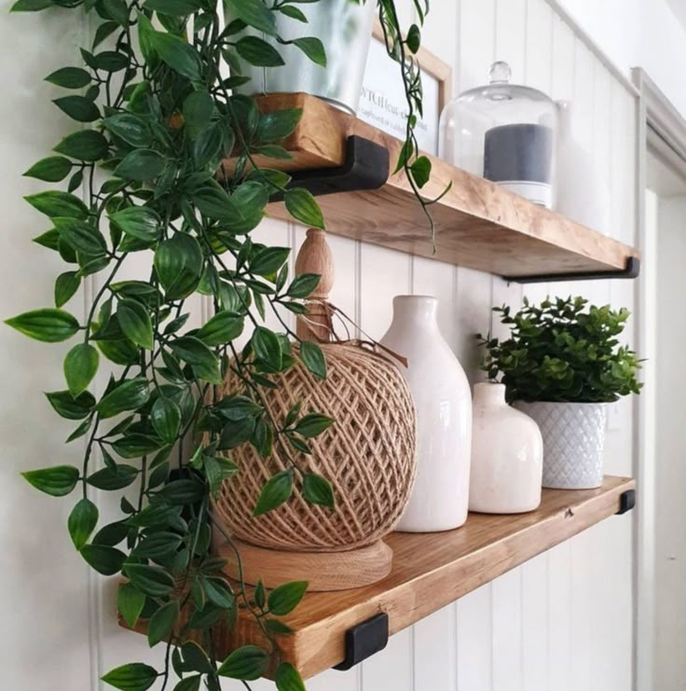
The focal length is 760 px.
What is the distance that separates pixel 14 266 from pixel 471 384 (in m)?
0.68

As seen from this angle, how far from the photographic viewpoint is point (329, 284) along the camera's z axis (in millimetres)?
601

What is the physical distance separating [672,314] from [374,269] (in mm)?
1886

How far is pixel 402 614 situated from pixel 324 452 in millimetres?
144

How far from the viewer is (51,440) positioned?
53 centimetres

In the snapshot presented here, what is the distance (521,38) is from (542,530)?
0.78 meters

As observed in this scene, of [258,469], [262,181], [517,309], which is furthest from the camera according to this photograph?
[517,309]

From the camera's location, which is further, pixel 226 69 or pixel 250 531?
pixel 226 69

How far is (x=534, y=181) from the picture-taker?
0.86 metres

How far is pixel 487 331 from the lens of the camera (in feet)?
3.60

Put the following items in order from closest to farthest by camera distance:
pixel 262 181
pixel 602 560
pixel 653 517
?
pixel 262 181, pixel 602 560, pixel 653 517

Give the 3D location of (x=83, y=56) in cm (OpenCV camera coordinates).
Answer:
(-17, -19, 50)

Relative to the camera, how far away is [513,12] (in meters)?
1.17

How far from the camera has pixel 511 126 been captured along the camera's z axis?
860 millimetres

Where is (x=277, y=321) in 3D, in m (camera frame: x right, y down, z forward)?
(-0.06, -0.02, 0.71)

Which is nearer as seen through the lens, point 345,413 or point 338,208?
point 345,413

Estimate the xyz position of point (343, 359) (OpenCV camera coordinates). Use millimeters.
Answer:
(0, 10, 557)

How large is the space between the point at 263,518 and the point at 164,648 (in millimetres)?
161

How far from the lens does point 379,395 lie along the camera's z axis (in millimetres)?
550

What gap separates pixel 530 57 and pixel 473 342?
51cm

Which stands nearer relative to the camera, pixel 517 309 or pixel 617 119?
pixel 517 309

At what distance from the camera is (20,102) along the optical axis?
51 cm

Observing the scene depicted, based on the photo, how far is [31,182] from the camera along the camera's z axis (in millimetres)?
517
